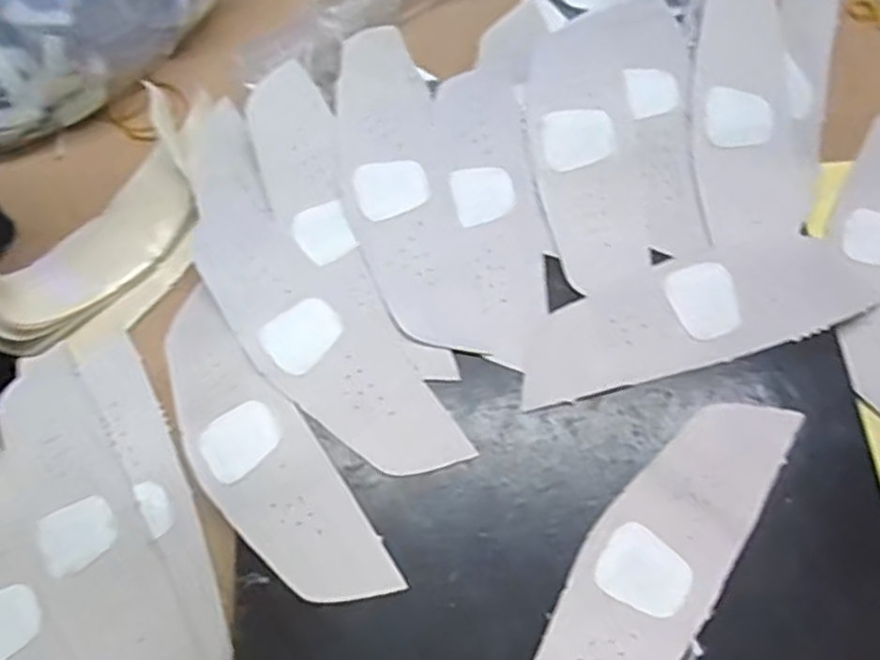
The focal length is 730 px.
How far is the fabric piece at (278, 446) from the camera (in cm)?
36.1
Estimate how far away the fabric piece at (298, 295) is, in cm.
37.6
